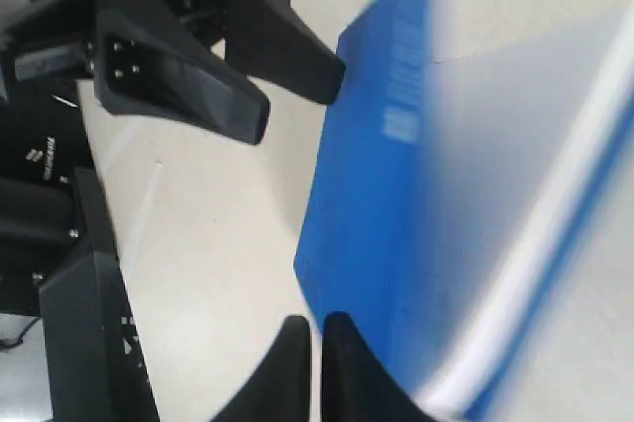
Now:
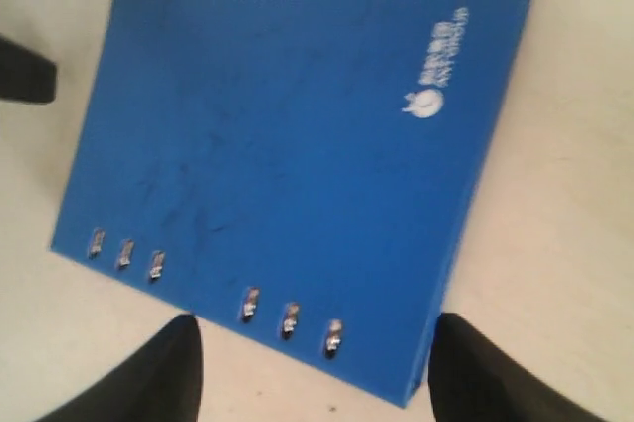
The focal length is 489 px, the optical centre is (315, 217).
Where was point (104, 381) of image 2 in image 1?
on the gripper
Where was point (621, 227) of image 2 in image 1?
out of view
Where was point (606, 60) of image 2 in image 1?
out of view
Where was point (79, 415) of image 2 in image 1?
on the gripper
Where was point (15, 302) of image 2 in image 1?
[252, 294]
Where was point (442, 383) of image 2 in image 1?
on the gripper
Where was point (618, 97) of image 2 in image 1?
out of view
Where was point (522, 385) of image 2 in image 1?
on the gripper
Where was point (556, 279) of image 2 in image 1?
out of view
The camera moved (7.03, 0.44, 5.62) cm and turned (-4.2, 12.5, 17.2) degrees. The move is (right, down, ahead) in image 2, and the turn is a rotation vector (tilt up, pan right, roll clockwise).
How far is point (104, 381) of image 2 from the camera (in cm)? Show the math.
Same point in image 1: it moves with the camera, so can't triangulate
Depth ≈ 8.6 cm
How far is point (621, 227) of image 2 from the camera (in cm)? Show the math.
Same point in image 1: out of view, so can't triangulate
Depth ≈ 15.8 cm
